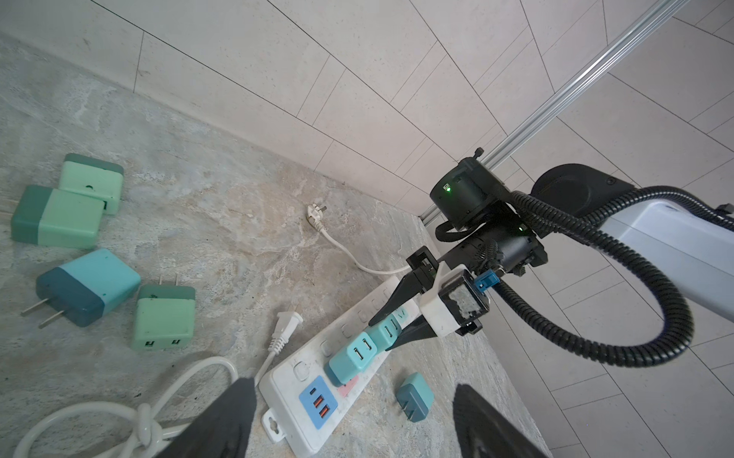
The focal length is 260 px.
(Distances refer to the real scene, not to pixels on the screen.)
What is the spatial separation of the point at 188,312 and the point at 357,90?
458mm

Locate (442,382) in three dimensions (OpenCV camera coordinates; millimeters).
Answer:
(146, 227, 435)

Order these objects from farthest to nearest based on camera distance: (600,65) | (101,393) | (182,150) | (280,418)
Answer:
1. (600,65)
2. (182,150)
3. (280,418)
4. (101,393)

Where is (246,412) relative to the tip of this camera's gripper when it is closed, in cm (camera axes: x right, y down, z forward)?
(-3.6, 0.2, -1.2)

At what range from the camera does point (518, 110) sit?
66.6 cm

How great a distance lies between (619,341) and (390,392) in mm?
545

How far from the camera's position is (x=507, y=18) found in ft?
1.59

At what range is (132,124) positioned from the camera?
1.076 feet

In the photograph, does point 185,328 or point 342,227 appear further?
point 342,227

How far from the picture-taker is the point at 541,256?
0.970 feet

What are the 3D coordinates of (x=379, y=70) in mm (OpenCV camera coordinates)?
(42, -299, 485)

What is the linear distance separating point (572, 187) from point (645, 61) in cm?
62.5

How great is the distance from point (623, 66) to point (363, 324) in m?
0.82

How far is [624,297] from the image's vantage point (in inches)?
21.46

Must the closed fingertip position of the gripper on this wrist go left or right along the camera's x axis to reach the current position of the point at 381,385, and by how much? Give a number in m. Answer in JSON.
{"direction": "right", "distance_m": 0.034}

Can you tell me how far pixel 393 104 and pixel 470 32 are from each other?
0.18 m

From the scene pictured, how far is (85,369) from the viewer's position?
0.18 m

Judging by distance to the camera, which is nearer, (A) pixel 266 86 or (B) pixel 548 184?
(B) pixel 548 184

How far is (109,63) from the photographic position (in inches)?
14.01

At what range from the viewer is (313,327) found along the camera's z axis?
329 mm

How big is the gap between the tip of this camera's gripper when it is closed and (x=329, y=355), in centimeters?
20.3

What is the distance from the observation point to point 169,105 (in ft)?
1.28

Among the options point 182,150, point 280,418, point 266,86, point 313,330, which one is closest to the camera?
point 280,418

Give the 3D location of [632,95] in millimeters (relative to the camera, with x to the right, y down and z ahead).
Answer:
(620, -304, 577)

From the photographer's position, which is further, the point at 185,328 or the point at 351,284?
the point at 351,284

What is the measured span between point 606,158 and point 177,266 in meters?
0.85

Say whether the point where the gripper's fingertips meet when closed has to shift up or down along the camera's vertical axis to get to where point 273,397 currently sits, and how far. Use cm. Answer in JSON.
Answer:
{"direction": "down", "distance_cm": 8.4}
